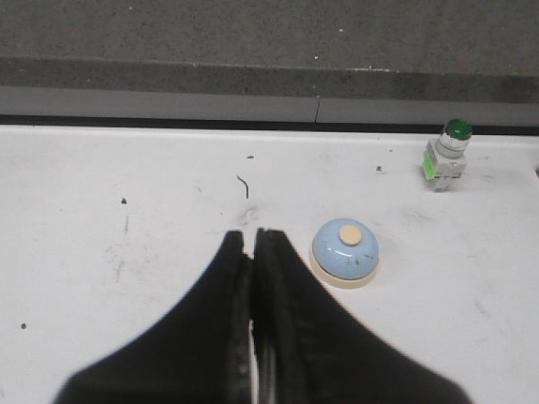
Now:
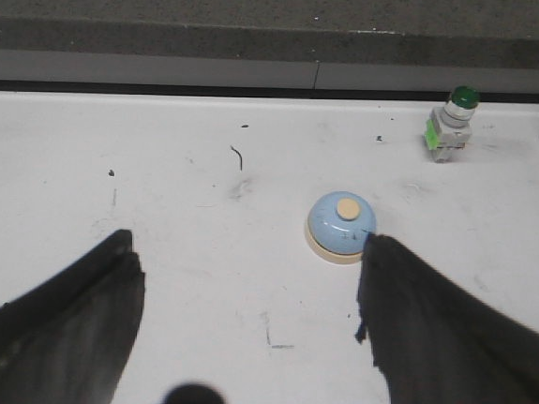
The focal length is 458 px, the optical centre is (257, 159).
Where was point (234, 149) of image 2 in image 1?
[240, 179]
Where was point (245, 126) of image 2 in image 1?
[250, 157]
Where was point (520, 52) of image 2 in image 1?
[509, 87]
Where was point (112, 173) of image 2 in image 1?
[124, 202]
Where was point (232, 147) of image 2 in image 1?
[238, 177]
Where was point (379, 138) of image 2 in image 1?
[378, 168]
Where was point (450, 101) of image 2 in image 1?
[444, 133]
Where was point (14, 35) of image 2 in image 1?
[35, 74]
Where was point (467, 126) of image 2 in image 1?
[461, 156]
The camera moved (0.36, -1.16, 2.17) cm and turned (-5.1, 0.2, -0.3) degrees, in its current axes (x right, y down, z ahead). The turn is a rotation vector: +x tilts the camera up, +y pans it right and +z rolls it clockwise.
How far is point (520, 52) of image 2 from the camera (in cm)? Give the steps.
Match in image 1: (509, 87)
Lens distortion: small
Corrected for the turn = (509, 87) rotated by (5.1, -0.2, 0.3) degrees = (512, 46)
Disparity in x = 512 - 520 = -8 px, too small to triangulate
Depth by eye: about 47.5 cm
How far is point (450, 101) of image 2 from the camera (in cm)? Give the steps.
Match in image 1: (444, 133)
Lens distortion: small
Corrected for the turn = (444, 133) rotated by (5.1, -0.2, 0.3) degrees = (444, 93)
Disparity in y = 93 - 101 = -8 px, too small to triangulate
Depth by eye: about 42.8 cm
